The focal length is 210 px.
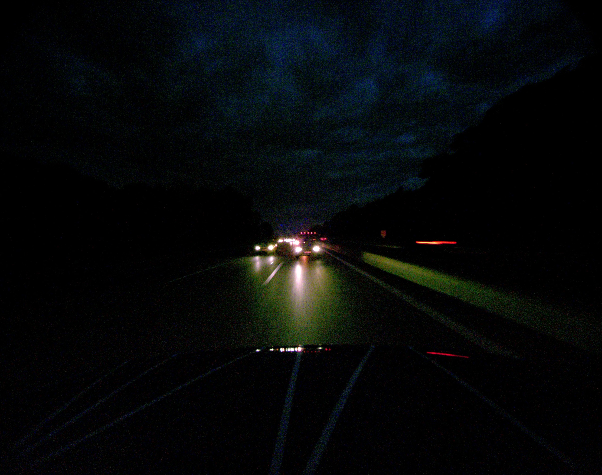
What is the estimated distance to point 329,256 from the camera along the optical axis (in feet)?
57.4

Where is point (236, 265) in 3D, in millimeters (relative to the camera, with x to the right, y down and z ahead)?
(-4098, 1636, 13242)

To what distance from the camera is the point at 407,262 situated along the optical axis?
23.8ft

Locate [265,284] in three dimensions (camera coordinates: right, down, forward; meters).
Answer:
(-1.35, 1.62, 7.73)

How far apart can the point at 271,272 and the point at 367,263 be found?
5173 mm

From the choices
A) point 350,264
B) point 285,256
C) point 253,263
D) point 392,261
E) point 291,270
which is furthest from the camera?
point 285,256

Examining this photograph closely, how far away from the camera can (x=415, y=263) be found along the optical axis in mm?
6760

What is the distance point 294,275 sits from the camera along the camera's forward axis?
9.28m

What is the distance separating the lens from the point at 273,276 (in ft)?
30.5

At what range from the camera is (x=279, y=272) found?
1044 cm

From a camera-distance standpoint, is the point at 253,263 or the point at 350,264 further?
the point at 253,263

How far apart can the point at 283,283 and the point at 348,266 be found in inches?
193

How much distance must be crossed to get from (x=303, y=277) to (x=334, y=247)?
53.2ft

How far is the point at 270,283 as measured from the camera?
784 cm

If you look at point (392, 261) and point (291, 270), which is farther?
point (291, 270)

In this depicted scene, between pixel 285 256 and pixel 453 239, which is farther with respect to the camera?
pixel 285 256

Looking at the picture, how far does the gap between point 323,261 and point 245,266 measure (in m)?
5.13

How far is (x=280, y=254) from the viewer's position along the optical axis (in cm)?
2115

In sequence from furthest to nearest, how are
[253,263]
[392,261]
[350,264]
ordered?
[253,263], [350,264], [392,261]

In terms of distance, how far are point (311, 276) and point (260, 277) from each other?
2216mm

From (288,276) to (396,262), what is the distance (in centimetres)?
438

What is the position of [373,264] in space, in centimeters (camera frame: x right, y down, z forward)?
(355, 124, 1055)

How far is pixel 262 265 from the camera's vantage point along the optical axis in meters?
13.3
